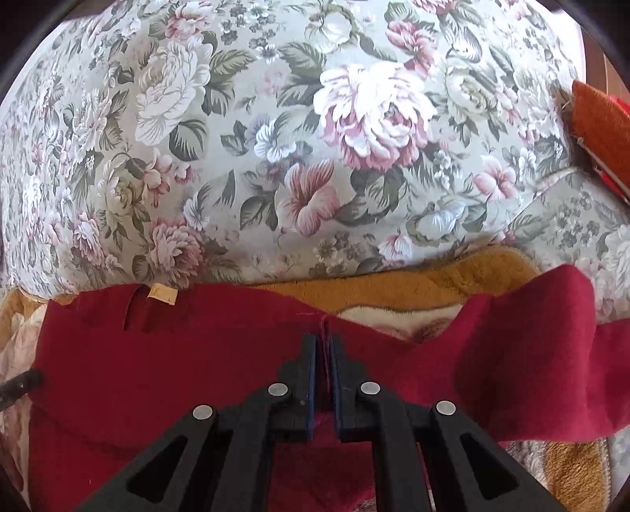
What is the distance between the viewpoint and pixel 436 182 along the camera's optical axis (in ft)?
0.653

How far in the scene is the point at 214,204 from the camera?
0.688 feet

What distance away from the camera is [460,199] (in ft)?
0.665

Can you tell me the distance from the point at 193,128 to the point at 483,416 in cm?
32.4

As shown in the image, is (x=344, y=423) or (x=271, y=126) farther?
(x=271, y=126)

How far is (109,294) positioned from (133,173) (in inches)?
6.31

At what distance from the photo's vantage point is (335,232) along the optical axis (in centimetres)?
22.5

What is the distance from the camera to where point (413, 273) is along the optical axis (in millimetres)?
240

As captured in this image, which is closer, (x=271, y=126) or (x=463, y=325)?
(x=463, y=325)

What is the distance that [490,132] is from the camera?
173mm

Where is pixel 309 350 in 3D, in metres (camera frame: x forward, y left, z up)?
(0.101, 0.003, -0.030)

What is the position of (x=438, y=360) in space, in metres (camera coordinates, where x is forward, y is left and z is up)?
(0.128, -0.073, -0.049)

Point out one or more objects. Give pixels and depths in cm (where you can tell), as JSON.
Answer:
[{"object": "red garment", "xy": [197, 374]}, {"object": "plush blanket", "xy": [394, 284], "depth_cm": 23.2}]

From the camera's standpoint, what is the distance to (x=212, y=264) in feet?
0.789

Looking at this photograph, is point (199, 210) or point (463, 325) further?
point (199, 210)

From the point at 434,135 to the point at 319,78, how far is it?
0.400ft

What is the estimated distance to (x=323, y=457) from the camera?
10.4 cm

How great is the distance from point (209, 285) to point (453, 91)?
0.333 metres
